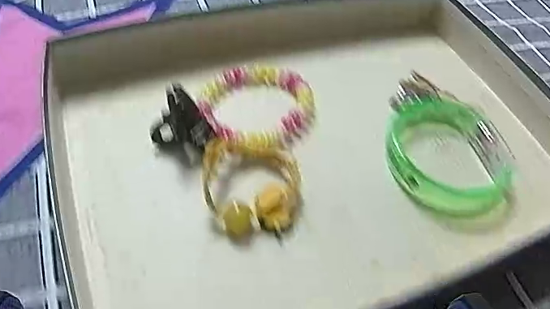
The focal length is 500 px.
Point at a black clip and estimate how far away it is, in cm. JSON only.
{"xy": [180, 129], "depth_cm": 25.4}
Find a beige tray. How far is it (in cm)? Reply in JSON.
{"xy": [167, 298], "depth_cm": 21.1}
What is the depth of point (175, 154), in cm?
26.8
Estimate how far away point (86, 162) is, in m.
0.26
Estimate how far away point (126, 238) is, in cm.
23.1
